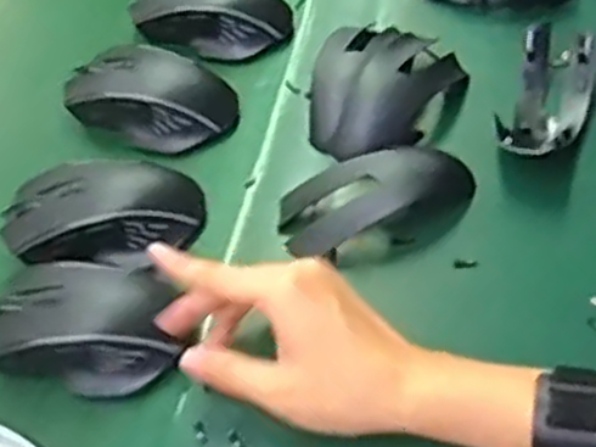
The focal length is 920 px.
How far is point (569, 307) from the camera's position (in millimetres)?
504

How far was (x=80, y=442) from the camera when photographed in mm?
503

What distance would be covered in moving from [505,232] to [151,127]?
23.9 centimetres

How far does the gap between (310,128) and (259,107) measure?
0.172 feet

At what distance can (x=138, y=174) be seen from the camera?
1.832 ft

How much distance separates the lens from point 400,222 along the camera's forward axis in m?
0.542

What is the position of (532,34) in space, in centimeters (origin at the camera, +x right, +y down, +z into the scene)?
(15.8, -12.7, 60.7)

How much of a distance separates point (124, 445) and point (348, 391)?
13.1cm

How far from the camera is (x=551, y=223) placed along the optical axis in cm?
54.0

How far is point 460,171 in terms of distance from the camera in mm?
561

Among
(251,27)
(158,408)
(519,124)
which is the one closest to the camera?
(158,408)

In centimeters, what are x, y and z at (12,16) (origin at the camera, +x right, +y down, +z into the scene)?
(-22.3, -16.3, 73.3)

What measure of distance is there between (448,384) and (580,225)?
159 mm

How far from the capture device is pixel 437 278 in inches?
20.58

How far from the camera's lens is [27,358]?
0.509 meters

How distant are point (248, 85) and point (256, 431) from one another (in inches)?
10.50

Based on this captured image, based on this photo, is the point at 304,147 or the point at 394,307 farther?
the point at 304,147

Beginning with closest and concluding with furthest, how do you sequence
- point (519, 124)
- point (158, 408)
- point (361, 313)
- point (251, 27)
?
point (361, 313)
point (158, 408)
point (519, 124)
point (251, 27)

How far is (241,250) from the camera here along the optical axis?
0.553m

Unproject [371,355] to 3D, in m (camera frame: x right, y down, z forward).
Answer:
(0.035, 0.062, 0.438)

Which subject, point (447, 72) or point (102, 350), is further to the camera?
point (447, 72)

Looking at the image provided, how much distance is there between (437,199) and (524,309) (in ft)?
0.285
